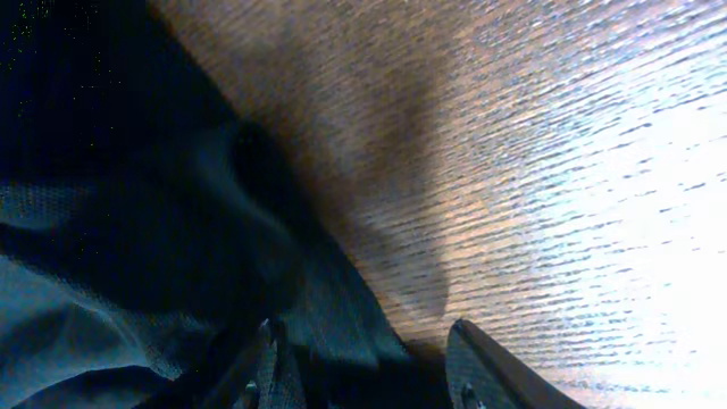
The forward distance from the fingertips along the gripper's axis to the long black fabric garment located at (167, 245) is 0.016 meters.
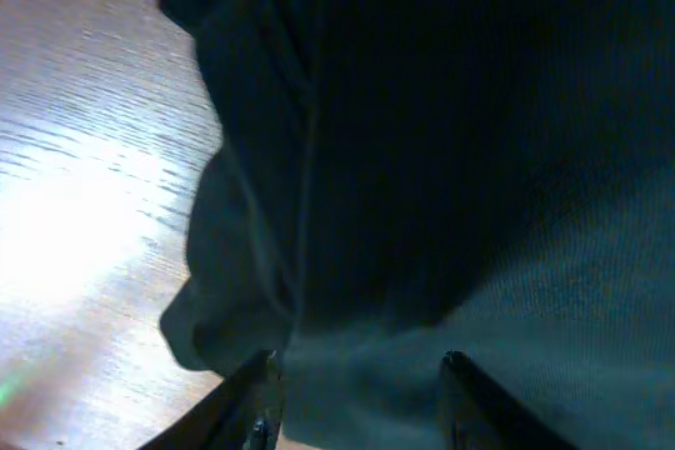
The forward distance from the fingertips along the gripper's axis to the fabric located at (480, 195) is 0.045 meters.
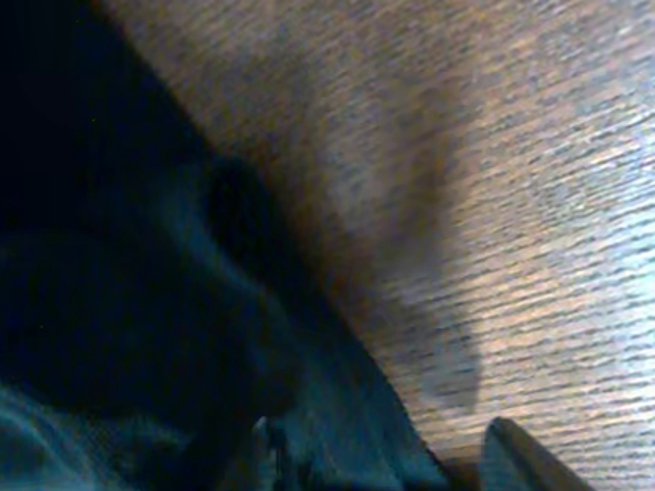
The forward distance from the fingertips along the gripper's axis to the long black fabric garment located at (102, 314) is 0.018 meters.
